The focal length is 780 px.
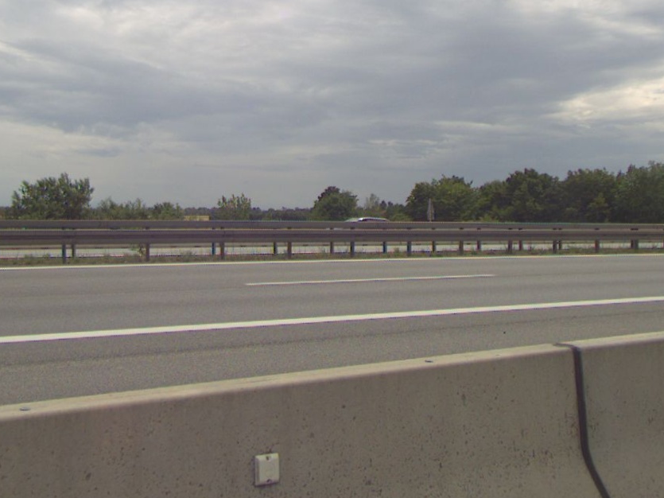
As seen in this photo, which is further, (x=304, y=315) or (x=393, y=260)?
(x=393, y=260)

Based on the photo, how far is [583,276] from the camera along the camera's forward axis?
1584 centimetres

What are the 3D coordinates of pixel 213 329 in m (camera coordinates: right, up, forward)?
(-1.29, -0.84, 8.43)

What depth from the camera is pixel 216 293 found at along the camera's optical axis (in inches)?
444

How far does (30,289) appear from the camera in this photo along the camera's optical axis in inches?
431

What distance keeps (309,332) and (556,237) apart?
2260 cm

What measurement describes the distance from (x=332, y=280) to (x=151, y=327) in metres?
5.61

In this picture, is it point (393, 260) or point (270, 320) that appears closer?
point (270, 320)

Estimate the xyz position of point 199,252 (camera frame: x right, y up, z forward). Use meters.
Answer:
(-3.22, -0.08, 18.84)

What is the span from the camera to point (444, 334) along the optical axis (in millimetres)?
8858

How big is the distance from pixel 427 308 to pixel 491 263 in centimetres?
792

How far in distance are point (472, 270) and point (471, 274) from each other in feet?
3.72

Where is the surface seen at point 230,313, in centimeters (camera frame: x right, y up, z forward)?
(-127, -76, 962)

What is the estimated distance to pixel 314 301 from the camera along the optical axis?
10.9m

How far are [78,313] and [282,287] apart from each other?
409 centimetres

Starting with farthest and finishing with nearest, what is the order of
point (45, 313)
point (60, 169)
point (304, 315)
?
1. point (60, 169)
2. point (304, 315)
3. point (45, 313)

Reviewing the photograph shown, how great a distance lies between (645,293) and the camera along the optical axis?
13.4 metres

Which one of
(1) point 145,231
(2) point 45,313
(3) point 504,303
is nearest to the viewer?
(2) point 45,313

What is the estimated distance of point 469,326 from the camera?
9.40 metres

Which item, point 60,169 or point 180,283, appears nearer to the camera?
point 180,283

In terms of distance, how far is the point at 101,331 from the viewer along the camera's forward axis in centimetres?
814

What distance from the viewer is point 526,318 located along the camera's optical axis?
1037 centimetres

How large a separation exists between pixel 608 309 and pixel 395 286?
3.33m
